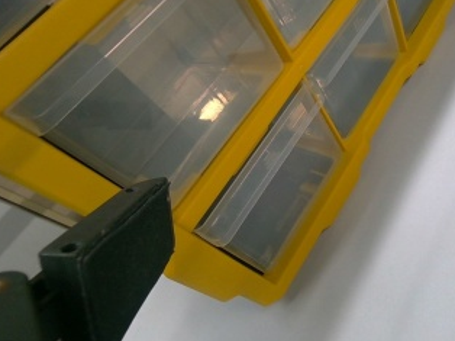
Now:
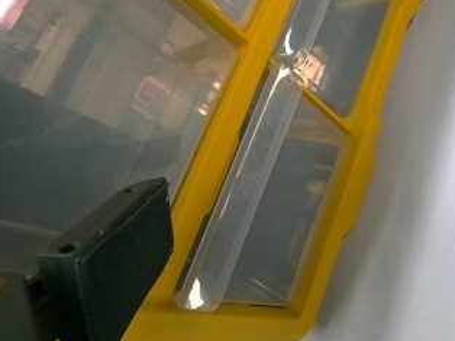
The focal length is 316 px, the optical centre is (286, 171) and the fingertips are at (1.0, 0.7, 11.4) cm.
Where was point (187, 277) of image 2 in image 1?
[210, 216]
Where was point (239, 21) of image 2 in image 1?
[290, 44]
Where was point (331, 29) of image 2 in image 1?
[344, 71]
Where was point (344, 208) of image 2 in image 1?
[327, 208]
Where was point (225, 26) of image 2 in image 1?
[280, 44]
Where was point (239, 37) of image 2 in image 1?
[288, 55]
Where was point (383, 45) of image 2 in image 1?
[382, 92]
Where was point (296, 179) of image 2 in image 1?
[293, 179]
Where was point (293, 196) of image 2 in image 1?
[287, 193]
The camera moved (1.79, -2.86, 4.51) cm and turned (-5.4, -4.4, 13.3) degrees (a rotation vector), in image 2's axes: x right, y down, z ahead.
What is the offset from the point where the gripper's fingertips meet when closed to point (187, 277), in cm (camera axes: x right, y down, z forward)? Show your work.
Match in image 1: (210, 216)
Lens distortion: small
Corrected for the turn = (210, 216) rotated by (5.4, 4.4, -13.3) degrees = (244, 199)
Disparity in y = 199 - 277 = -78 px
Pixels from centre = 199 - 171 = 28 px
Depth = (focal length * move down - pixels from centre * move ahead) / disparity = (316 * (-2.86) - 28 * 4.51) / (-78) = (-903.76 - 126.28) / (-78) = -1030.04 / (-78) = 13.2 cm
Right of the camera = (x - centre x) * depth / focal length = (187 - 286) * 13.2 / 316 = -4.1 cm
Down from the camera = (y - centre y) * depth / focal length = (277 - 171) * 13.2 / 316 = 4.4 cm
Offset = (right, down, depth) - fingertips = (-4.1, 4.4, 13.2) - (1.0, 0.7, 11.4) = (-5.1, 3.7, 1.8) cm
Is that point where the fingertips would close? no
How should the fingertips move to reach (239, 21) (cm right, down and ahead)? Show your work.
Match in image 1: (290, 44)
Lens distortion: small
Corrected for the turn = (290, 44) rotated by (5.4, 4.4, -13.3) degrees = (281, 8)
Disparity in x = 281 - 239 = 42 px
Pixels from centre = 281 - 286 = -5 px
Depth = (focal length * move right - pixels from centre * move ahead) / disparity = (316 * 1.79 - (-5) * 4.51) / 42 = (565.64 - (-22.55)) / 42 = 588.19 / 42 = 14.0 cm
Right of the camera = (x - centre x) * depth / focal length = (239 - 286) * 14.0 / 316 = -2.1 cm
Down from the camera = (y - centre y) * depth / focal length = (21 - 171) * 14.0 / 316 = -6.6 cm
Offset = (right, down, depth) - fingertips = (-2.1, -6.6, 14.0) - (1.0, 0.7, 11.4) = (-3.1, -7.3, 2.6) cm
Is that point where the fingertips would close? no
